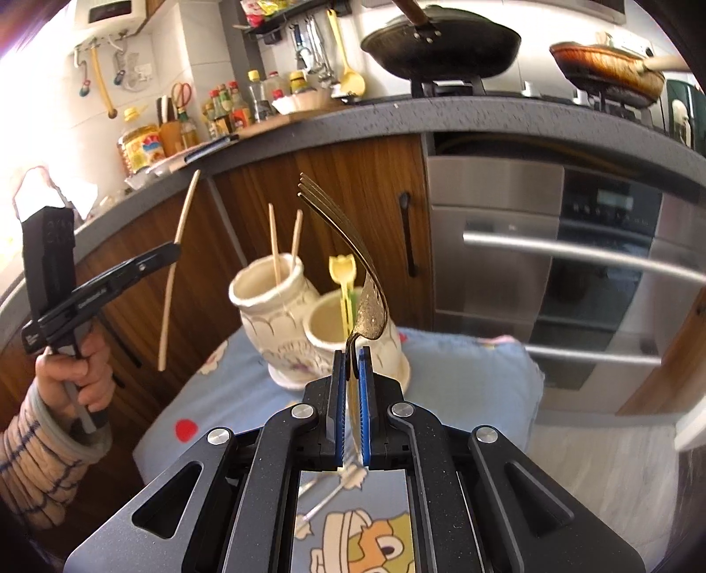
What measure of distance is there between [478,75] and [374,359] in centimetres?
56.3

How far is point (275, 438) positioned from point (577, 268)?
1.519ft

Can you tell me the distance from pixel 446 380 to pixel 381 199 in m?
0.283

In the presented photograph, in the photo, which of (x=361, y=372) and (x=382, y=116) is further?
(x=382, y=116)

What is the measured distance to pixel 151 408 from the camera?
0.440m

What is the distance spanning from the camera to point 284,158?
42.7 cm

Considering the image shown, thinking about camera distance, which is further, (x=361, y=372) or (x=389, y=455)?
(x=361, y=372)

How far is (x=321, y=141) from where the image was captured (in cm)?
35.6

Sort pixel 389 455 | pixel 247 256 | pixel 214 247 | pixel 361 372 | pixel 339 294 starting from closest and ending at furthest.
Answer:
pixel 389 455
pixel 361 372
pixel 339 294
pixel 214 247
pixel 247 256

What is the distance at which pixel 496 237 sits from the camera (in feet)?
1.072

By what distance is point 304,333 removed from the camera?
0.855 ft

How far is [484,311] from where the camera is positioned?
460 mm

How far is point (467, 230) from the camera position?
0.347 metres

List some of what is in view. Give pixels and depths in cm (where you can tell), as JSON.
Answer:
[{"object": "chopstick", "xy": [166, 317]}, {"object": "blue printed cloth", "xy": [463, 374], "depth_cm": 29.1}, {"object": "yellow plastic utensil", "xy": [342, 268], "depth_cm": 25.5}, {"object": "dark metal fork", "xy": [353, 247]}, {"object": "silvery utensil", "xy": [336, 489], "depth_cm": 21.8}, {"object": "steel oven", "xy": [573, 273], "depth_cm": 33.0}]

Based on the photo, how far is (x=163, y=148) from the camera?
0.699 meters

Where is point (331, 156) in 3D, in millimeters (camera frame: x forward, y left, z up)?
(395, 35, 215)

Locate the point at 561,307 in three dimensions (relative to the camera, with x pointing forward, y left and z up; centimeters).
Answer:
(37.6, -36.4, -2.8)

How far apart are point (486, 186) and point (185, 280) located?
599 millimetres
